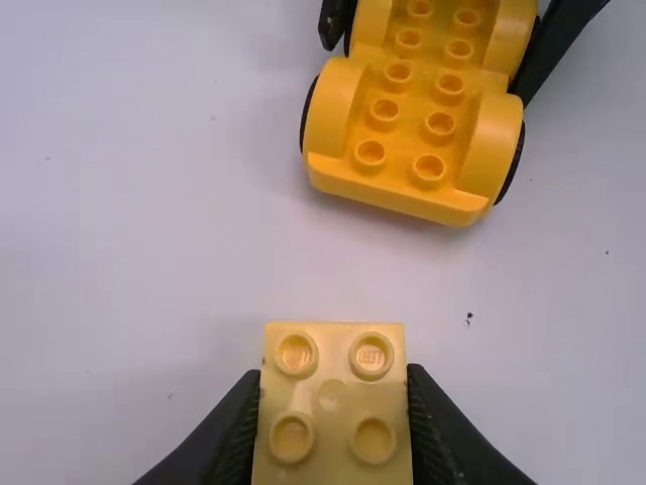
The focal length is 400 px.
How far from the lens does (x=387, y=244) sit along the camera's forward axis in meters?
0.121

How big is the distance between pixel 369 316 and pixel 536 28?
101 millimetres

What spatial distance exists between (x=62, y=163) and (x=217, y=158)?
0.053 metres

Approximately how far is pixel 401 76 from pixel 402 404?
0.097 metres

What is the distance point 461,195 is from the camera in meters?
0.105

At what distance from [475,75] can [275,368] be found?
10.6 centimetres

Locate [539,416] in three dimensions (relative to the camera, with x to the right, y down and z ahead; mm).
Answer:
(54, 44, 101)

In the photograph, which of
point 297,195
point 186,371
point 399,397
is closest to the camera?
point 399,397

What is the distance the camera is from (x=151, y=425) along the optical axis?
9.9 cm

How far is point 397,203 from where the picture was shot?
11.1 cm

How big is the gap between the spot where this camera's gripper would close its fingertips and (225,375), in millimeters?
30

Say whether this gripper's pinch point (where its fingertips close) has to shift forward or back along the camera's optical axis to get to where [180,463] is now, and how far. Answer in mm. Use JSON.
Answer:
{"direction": "back", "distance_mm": 39}

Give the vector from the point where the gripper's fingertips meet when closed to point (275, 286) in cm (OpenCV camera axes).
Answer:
(-1.7, -2.3, 2.0)

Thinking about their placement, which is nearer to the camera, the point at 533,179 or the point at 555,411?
the point at 555,411

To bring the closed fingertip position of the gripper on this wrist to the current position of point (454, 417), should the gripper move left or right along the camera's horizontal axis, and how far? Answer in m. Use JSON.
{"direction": "right", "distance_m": 0.021}

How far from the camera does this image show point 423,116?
117 millimetres

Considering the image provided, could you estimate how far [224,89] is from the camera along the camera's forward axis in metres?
0.147

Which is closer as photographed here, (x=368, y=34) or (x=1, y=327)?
(x=1, y=327)

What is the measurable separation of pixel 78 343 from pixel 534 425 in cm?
12.3

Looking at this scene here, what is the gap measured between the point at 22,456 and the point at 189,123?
0.354 feet

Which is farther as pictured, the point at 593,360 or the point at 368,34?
the point at 368,34

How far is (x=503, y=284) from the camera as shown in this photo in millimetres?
116

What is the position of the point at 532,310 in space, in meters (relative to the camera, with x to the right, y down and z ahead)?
(0.058, 0.018, 0.113)

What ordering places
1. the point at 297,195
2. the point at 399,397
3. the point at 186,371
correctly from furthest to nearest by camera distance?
the point at 297,195 → the point at 186,371 → the point at 399,397

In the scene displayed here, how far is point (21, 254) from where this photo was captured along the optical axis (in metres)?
0.118

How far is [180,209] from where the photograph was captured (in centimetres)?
12.5

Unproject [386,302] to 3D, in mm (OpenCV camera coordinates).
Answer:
(16, 16, 113)
